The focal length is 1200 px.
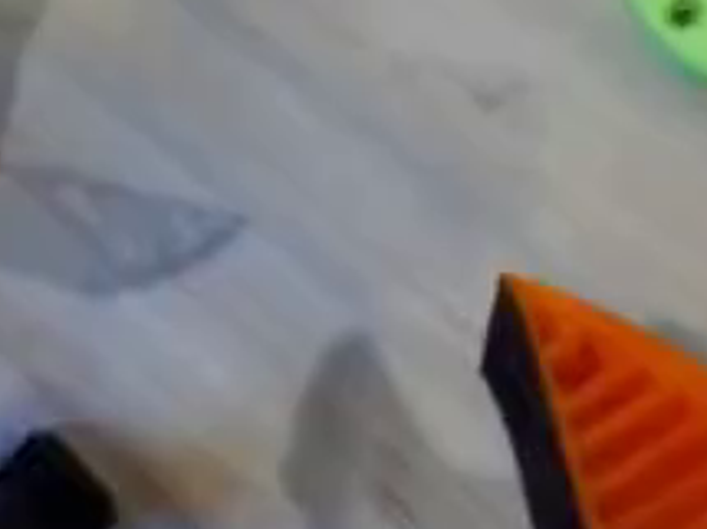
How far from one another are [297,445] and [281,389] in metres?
0.020

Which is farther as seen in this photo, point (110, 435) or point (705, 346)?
point (110, 435)

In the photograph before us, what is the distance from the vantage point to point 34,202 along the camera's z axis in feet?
1.468

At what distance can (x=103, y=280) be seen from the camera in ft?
1.448

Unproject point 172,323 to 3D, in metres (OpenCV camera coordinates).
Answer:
(-0.066, 0.022, 0.436)

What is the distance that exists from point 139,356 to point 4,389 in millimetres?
58

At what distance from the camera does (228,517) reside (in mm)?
430

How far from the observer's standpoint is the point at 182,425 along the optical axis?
434 millimetres

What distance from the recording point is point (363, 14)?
0.421 m

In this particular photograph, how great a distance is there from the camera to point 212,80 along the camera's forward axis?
0.433 meters

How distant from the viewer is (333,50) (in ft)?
1.389

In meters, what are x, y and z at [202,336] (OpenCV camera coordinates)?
(-0.055, 0.026, 0.433)

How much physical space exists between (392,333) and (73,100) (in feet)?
0.486

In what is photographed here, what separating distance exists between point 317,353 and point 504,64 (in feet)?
0.384

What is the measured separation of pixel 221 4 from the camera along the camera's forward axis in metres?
0.432

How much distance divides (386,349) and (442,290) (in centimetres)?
2.8

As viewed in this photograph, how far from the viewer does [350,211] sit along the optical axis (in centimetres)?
42.2

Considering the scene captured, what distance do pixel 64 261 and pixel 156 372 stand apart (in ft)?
0.183

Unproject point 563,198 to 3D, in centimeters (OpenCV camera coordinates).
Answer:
(6.7, -2.2, 40.7)

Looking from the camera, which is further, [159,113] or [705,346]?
[159,113]
